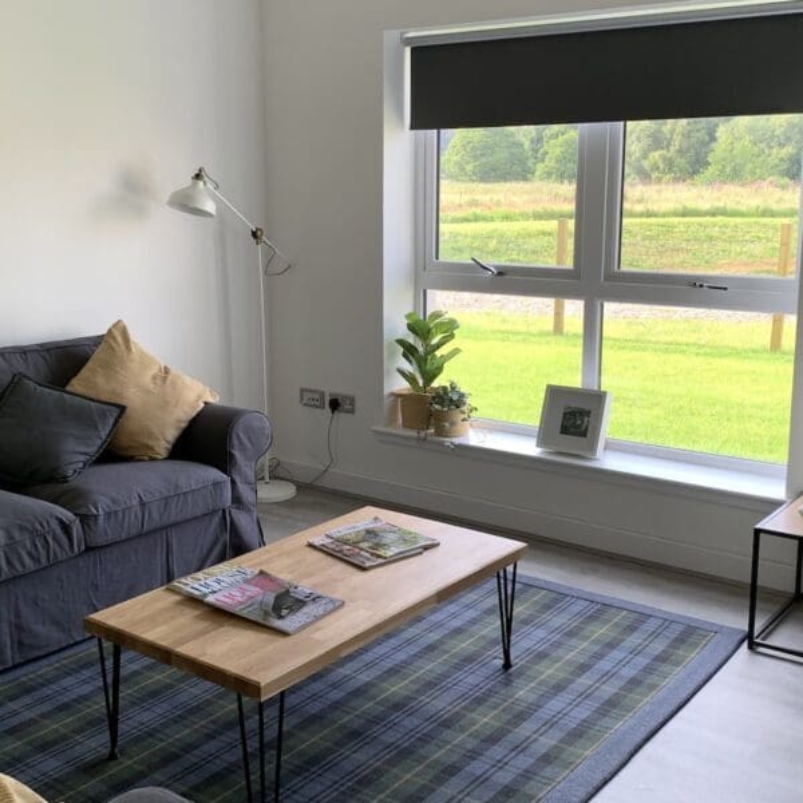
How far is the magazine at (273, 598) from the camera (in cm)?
262.5
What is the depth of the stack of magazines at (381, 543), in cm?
307.6
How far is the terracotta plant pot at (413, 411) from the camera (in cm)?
467.6
